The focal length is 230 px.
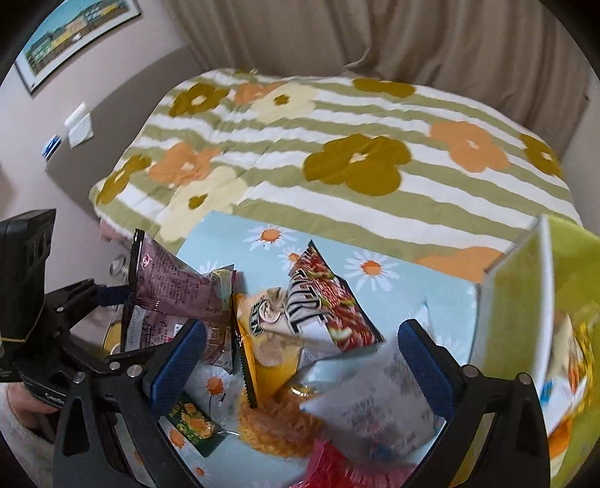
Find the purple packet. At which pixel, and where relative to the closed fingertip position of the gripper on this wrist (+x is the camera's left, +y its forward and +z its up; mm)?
[168, 289], offset (110, 36, 7)

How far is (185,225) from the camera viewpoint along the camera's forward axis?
22.41 inches

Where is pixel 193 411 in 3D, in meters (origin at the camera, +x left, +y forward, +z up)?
(0.118, 0.187, -0.172)

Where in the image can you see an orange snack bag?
[277,420]

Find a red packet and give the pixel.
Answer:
(337, 469)

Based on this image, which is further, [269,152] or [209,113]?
[209,113]

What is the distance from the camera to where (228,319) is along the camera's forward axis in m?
0.206

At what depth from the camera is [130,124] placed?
0.766 metres

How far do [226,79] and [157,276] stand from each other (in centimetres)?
122.2

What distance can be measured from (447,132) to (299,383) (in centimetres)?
77.9

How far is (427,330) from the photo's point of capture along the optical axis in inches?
7.63

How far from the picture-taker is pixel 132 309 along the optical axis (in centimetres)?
14.6

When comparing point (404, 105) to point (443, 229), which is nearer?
point (443, 229)

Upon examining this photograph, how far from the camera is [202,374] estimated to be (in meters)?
0.219

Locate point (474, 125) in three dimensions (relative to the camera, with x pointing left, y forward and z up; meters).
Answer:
(-0.607, 0.540, 0.449)

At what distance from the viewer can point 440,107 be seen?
608 mm

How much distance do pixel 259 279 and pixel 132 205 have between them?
0.633m

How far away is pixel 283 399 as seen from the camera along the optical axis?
0.174 metres

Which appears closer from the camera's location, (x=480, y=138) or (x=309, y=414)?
(x=309, y=414)

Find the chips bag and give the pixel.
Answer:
(307, 308)

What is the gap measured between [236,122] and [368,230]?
2.320ft
